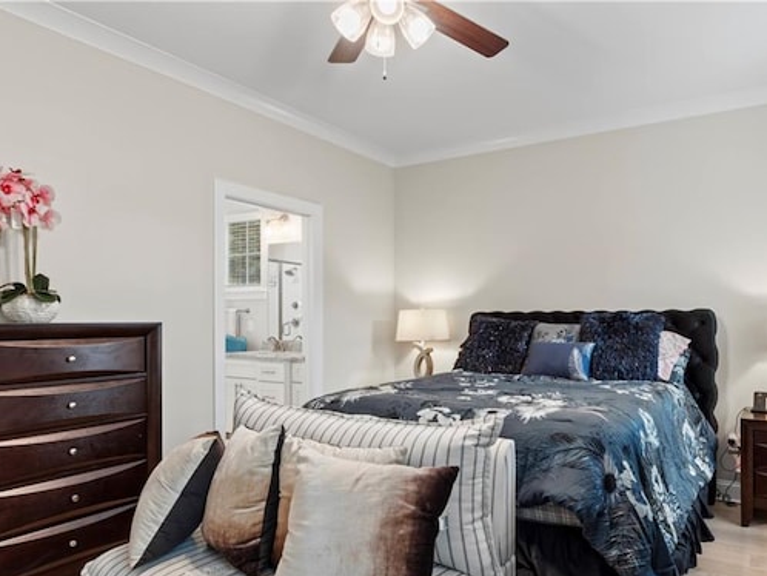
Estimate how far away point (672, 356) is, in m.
3.426
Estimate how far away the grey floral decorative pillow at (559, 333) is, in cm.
376.4
